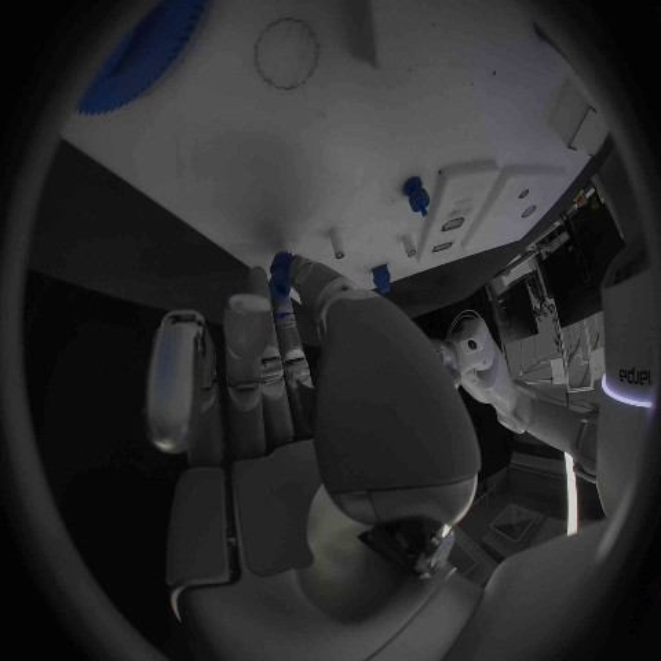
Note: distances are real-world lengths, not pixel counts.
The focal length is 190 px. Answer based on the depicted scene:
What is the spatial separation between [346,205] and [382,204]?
0.093ft

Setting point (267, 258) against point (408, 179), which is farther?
point (267, 258)

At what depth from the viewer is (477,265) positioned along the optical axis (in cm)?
27.5

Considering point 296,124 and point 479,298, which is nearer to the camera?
point 296,124

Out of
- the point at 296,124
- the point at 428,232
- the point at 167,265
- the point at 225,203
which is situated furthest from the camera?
the point at 428,232

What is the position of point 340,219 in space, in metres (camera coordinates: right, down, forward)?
(0.011, -0.065, 0.127)

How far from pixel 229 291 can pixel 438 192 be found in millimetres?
203

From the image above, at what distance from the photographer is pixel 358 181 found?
9.8cm

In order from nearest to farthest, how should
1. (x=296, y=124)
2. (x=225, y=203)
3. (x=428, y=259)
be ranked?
1. (x=296, y=124)
2. (x=225, y=203)
3. (x=428, y=259)

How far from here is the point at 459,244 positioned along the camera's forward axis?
0.615 feet

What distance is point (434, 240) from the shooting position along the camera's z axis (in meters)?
0.161

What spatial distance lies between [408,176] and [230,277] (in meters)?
0.160

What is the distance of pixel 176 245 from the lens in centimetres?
9.9

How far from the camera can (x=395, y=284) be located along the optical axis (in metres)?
0.282

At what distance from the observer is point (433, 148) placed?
3.12 inches

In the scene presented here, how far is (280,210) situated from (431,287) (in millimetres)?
338

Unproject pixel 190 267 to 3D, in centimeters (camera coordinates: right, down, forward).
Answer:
(-11.2, -4.1, 12.5)

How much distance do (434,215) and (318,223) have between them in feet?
0.319

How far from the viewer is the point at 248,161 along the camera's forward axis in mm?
71

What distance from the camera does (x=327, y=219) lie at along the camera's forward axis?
0.123m

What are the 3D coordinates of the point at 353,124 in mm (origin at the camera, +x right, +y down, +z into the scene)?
(13, -78, 66)

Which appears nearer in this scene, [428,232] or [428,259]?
[428,232]

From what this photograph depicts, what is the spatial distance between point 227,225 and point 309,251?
2.78 inches
